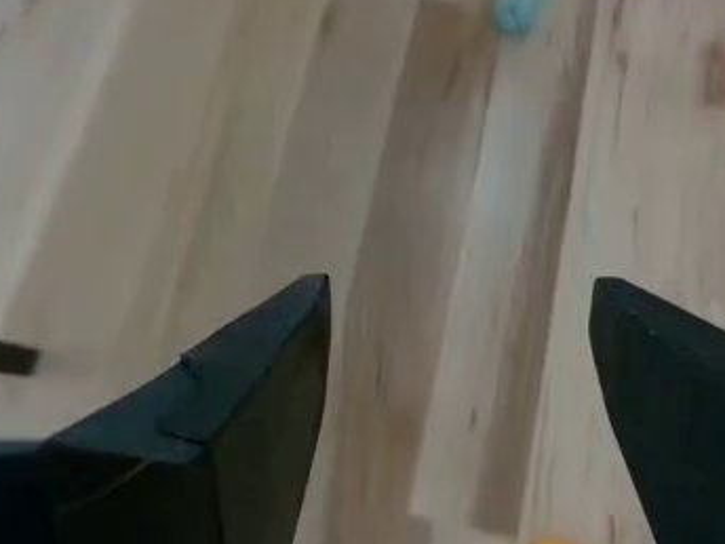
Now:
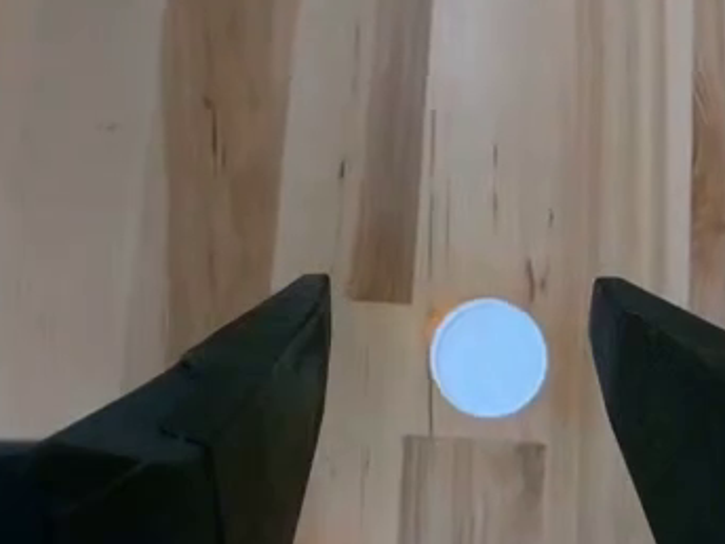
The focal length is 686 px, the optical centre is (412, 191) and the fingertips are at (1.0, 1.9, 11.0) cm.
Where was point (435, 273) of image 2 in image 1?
[537, 517]
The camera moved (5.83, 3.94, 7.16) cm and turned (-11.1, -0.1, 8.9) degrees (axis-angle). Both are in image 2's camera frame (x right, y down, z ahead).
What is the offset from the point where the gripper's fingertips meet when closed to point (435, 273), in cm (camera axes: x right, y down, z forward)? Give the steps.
In image 1: (537, 517)
Lens distortion: small
With the camera's turn undone = (537, 517) rotated by (11.1, 0.1, -8.9) degrees = (566, 345)
Disparity in x = 566 - 435 = 131 px
Pixels from centre = 566 - 412 = 154 px
Depth = (focal length * move right - pixels from centre * move ahead) / disparity = (686 * 5.83 - 154 * 7.16) / 131 = (3999.38 - 1102.64) / 131 = 2896.74 / 131 = 22.1 cm
Right of the camera = (x - centre x) * depth / focal length = (435 - 412) * 22.1 / 686 = 0.7 cm
Down from the camera = (y - centre y) * depth / focal length = (273 - 191) * 22.1 / 686 = 2.6 cm
From the fingertips = (right, down, depth) - fingertips = (0.7, 2.6, 22.1) - (1.0, 1.9, 11.0) = (-0.3, 0.7, 11.1) cm
Would the fingertips close on that exact spot? no
